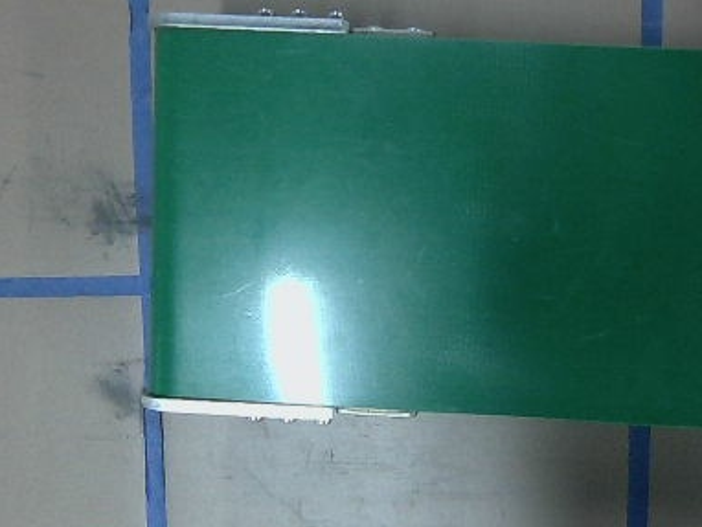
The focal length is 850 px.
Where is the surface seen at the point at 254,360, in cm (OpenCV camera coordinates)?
(-4.0, 4.0, 35.8)

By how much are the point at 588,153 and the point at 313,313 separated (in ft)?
0.425

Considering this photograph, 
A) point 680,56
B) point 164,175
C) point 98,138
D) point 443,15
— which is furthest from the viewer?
point 98,138

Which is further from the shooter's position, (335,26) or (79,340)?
(79,340)

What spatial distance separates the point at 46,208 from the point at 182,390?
0.136 meters

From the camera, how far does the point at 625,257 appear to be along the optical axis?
33.5 cm

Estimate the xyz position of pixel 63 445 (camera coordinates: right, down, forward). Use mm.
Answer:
(-145, 93, 447)

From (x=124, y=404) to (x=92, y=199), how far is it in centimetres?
10.4

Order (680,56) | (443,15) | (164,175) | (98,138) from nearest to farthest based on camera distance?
(680,56), (164,175), (443,15), (98,138)

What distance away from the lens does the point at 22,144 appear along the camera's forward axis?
0.439 metres

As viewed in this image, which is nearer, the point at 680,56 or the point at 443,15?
the point at 680,56

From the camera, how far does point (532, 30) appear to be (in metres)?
0.397

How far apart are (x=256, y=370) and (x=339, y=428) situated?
0.274ft

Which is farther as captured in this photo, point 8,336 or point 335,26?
point 8,336

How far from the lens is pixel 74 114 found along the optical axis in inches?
17.08

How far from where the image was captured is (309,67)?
0.346 meters

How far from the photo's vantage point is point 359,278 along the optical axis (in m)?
0.351

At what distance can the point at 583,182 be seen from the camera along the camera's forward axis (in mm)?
336

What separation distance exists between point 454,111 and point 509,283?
0.073m

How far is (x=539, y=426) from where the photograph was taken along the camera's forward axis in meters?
0.409

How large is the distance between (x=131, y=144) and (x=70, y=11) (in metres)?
0.069

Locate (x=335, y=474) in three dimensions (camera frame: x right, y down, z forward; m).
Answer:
(-0.008, 0.106, 0.426)

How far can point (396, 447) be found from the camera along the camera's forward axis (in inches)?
16.56
